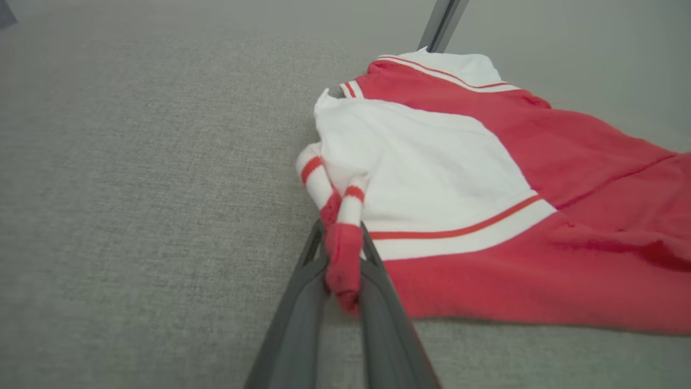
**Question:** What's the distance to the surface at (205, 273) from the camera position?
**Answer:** Approximately 11.4 centimeters.

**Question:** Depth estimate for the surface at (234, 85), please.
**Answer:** 19.7 centimeters, roughly.

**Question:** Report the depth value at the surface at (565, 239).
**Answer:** The depth is 15.0 centimeters.

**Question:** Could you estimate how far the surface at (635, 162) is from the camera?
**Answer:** About 21.2 centimeters from the camera.

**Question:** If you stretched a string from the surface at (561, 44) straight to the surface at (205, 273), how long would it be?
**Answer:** Roughly 87.5 centimeters.

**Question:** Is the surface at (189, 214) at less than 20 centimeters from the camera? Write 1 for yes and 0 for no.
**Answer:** 1

